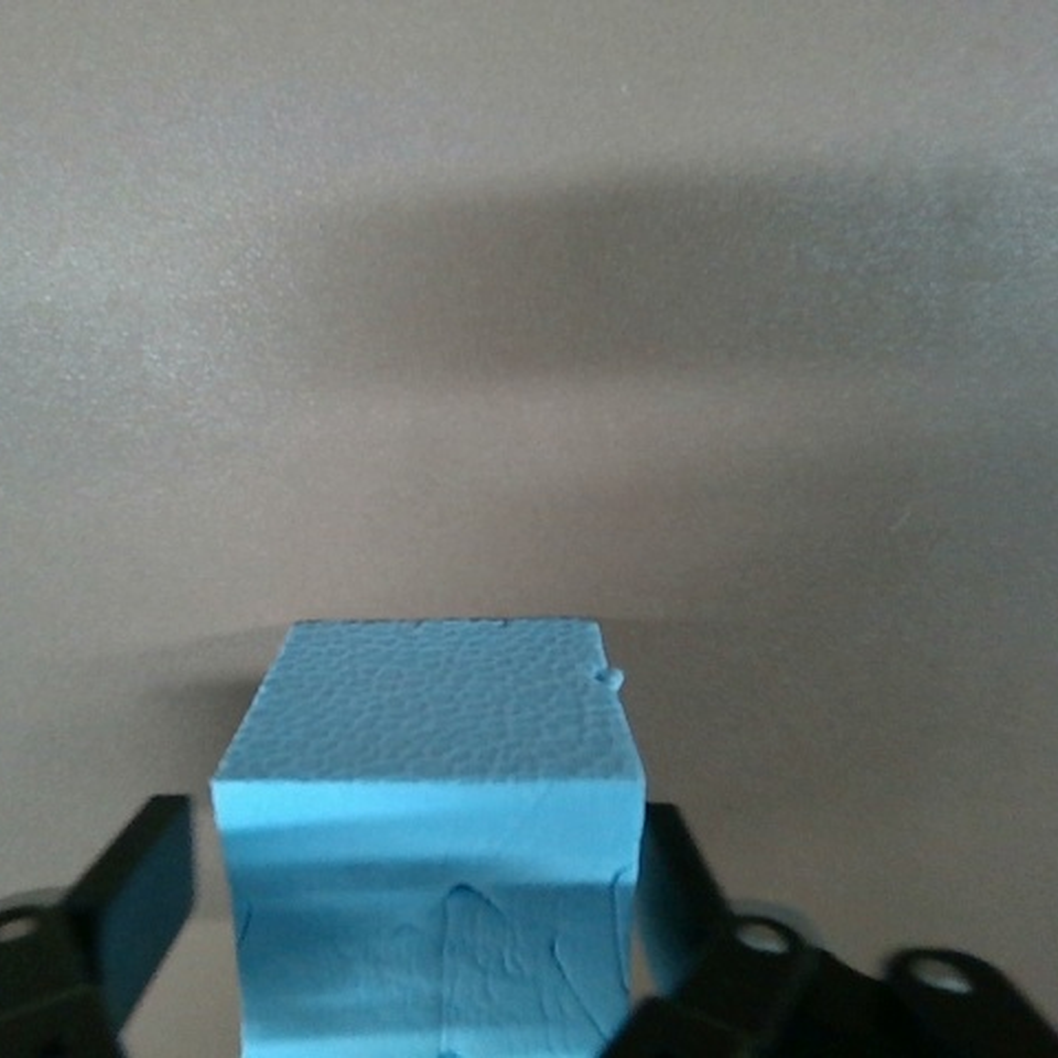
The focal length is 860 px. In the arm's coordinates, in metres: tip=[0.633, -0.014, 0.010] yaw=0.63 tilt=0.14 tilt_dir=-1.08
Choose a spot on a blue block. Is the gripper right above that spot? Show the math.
Blue block: pixel (428, 761)
Where the gripper would land: (413, 861)
Gap right in the picture ≈ 0.006 m
Gap up in the picture ≈ 0.041 m
Picture right, in the arm's axes = (cos(yaw), sin(yaw)) = (cos(0.63), sin(0.63)) = (0.808, 0.589)
Picture up, in the arm's axes = (-sin(yaw), cos(yaw)) = (-0.589, 0.808)
Move = gap right × picture right + gap up × picture up = 0.006 × (0.808, 0.589) + 0.041 × (-0.589, 0.808) = (-0.019, 0.037) m
Target = tip + move = (0.633, -0.014) + (-0.019, 0.037) = (0.614, 0.023) m
Length of the move = √((-0.019)² + 0.037²) = 0.042 m
Lined up (within 0.02 m)? 0.042 ≥ 0.02, so no
